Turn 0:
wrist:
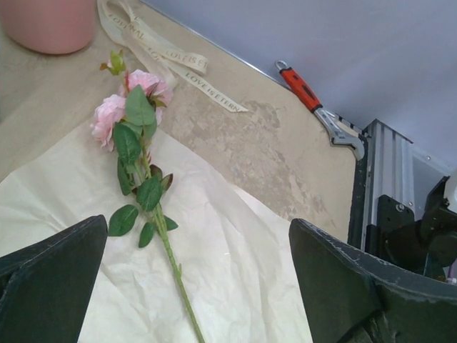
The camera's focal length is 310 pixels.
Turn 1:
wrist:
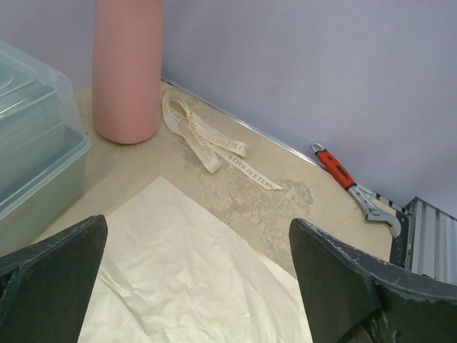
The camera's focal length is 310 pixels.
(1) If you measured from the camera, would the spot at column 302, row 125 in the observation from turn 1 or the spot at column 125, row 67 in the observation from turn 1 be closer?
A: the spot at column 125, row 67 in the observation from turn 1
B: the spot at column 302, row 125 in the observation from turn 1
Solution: A
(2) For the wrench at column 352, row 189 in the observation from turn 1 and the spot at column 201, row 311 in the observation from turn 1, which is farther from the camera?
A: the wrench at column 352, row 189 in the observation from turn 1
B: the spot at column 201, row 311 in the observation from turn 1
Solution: A
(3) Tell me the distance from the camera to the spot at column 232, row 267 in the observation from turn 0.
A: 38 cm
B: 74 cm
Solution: A
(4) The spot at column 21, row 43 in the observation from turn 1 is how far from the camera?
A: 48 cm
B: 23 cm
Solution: A
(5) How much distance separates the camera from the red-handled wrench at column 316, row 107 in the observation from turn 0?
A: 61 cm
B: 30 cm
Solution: A
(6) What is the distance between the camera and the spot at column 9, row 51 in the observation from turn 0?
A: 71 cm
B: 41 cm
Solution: B
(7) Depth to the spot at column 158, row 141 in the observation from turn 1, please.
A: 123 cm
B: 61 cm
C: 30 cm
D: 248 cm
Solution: B
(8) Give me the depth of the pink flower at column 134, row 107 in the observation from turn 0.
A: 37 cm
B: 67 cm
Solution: A
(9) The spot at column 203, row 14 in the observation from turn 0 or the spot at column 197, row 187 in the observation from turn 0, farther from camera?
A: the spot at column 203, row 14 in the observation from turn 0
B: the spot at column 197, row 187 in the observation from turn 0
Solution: A
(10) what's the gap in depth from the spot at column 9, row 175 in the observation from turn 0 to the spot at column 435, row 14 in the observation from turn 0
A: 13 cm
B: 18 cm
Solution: B
